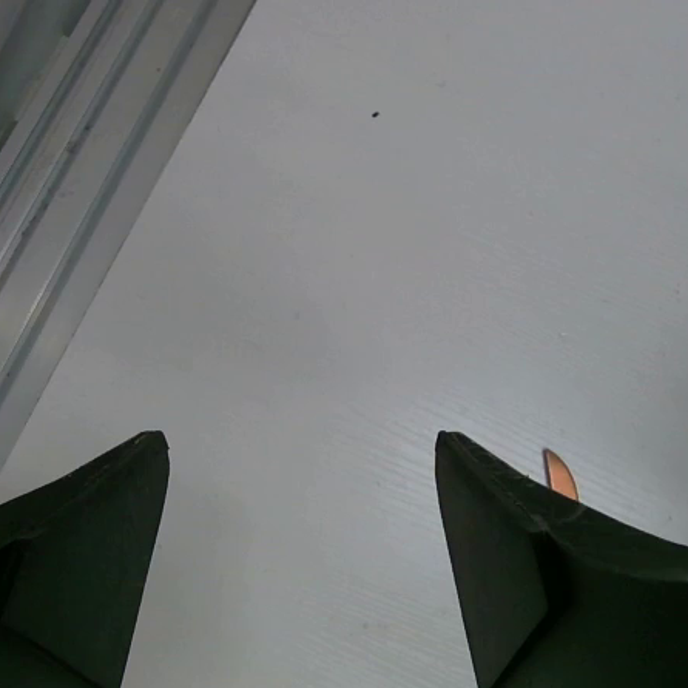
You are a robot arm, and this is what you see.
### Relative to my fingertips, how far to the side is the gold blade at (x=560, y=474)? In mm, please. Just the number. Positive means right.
+137

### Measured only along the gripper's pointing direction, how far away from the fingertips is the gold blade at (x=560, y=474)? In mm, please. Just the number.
85

